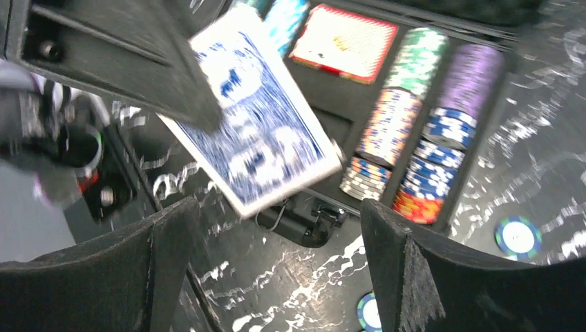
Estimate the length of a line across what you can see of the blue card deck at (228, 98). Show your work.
Physical span ≈ 9.0 cm
Opposite edges: (193, 38), (287, 196)
Apparent span = √((287 − 193)² + (196 − 38)²) = 184 px
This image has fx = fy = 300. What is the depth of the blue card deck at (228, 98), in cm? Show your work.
Distance from the camera = focal length × physical span ÷ apparent span = 300 × 9.0 ÷ 184 = 14.7 cm
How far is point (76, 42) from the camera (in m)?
0.123
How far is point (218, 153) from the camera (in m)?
0.156
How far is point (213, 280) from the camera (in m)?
0.359
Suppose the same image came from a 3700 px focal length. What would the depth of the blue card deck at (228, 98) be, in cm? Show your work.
Distance from the camera = focal length × physical span ÷ apparent span = 3700 × 9.0 ÷ 184 = 181.0 cm
